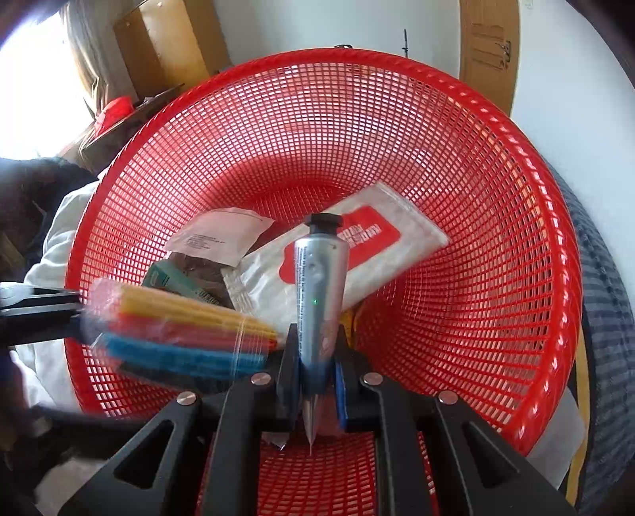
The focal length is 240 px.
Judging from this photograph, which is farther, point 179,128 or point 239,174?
point 239,174

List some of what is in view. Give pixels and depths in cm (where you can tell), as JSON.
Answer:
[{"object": "wooden door", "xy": [488, 52]}, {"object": "green pack", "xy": [171, 279], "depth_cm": 15.7}, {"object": "red label", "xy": [381, 234]}, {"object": "red mesh basket", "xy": [496, 238]}, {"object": "cardboard box", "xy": [167, 44]}, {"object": "black cap", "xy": [325, 224], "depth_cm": 9.0}]

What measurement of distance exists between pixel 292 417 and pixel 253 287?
0.102m

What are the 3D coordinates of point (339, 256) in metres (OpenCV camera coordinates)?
(0.008, -0.004, 0.086)

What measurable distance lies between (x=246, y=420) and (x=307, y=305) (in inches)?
1.84

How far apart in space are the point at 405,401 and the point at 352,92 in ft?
0.714

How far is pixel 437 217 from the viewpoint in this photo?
0.174 m

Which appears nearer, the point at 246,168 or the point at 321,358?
the point at 321,358

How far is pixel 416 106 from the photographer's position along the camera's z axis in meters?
0.146

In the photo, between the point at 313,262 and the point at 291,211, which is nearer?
the point at 313,262

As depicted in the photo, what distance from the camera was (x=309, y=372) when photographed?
9.0cm

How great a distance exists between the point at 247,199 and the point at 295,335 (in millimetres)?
174

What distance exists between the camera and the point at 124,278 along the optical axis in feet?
0.553

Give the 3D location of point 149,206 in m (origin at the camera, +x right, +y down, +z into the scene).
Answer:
(-0.163, -0.059, 0.192)

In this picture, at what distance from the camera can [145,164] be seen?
173 millimetres

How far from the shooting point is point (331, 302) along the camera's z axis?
8.9 centimetres

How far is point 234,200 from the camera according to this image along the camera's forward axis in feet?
0.767

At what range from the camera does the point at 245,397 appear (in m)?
0.067
